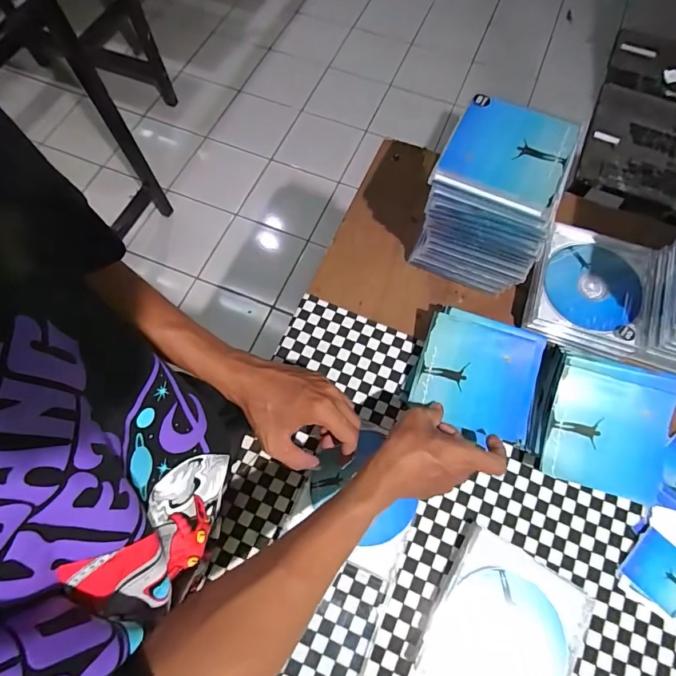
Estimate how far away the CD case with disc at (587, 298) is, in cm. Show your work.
Edge pixels: (531, 275), (642, 303)
True size ≈ 13.7 cm
Size in the image = √((642 − 531)² + (303 − 275)²) = 114 px
Focal length ≈ 410 px
Depth = focal length × true size / size in the image = 410 × 13.7 / 114 = 49.3 cm
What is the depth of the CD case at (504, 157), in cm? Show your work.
Edge pixels: (450, 135), (569, 172)
True size ≈ 12.8 cm
Size in the image = √((569 − 450)² + (172 − 135)²) = 125 px
Depth = focal length × true size / size in the image = 410 × 12.8 / 125 = 42.0 cm
